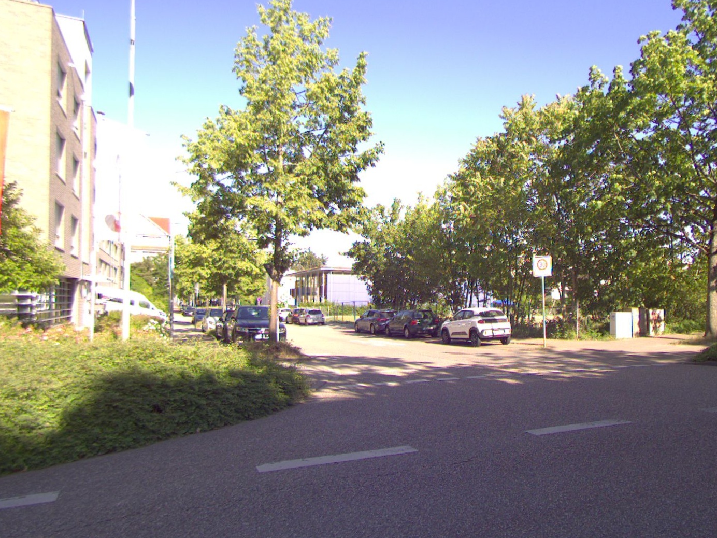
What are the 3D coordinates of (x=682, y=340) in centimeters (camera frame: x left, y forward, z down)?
(-1085, 1618, 228)

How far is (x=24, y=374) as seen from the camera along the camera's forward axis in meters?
5.50

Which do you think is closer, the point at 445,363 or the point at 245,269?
the point at 445,363

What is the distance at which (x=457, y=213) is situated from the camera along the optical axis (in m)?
20.3

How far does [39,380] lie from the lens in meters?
6.05

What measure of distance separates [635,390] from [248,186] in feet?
39.6

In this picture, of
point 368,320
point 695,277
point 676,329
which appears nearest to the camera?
point 676,329

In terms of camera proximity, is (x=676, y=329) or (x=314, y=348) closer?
(x=314, y=348)

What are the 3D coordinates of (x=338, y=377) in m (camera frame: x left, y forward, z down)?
(0.41, 10.49, 2.14)

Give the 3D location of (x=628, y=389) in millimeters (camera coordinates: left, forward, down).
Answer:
(-4643, 8369, 1988)

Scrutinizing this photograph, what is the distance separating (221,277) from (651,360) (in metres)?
22.9

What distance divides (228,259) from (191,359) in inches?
873

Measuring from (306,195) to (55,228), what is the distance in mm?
14615

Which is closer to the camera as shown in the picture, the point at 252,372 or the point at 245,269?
the point at 252,372

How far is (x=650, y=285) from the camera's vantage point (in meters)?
20.5

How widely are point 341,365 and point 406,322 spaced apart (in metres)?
13.6

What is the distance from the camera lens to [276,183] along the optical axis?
14.5m

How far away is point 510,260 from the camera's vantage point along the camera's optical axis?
28.7 metres

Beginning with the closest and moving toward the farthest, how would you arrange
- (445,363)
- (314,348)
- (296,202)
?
(445,363) < (296,202) < (314,348)

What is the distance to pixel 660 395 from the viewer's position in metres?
7.65

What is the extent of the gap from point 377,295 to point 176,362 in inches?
1349

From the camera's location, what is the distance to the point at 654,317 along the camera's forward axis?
19.5 metres

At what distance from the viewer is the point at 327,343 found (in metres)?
20.6
